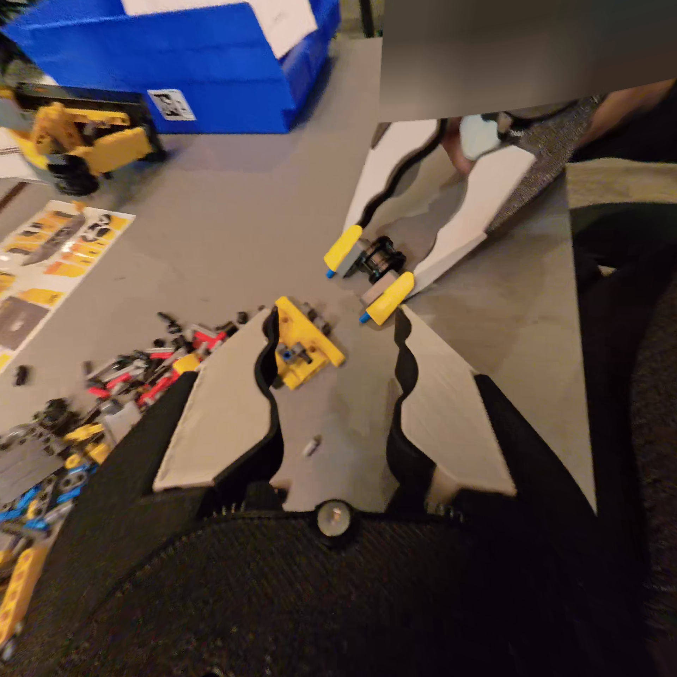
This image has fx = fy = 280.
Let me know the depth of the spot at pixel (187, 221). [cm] The spot at pixel (187, 221) sits about 27.6 centimetres away.
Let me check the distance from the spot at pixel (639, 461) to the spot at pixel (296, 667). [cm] I get 17.2 centimetres.
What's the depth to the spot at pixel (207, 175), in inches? Depth: 12.0 inches.
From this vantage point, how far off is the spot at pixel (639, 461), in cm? I'd say 13.1 centimetres.
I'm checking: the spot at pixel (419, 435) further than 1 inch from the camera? yes
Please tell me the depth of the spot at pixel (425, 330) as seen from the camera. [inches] That's 4.5 inches.
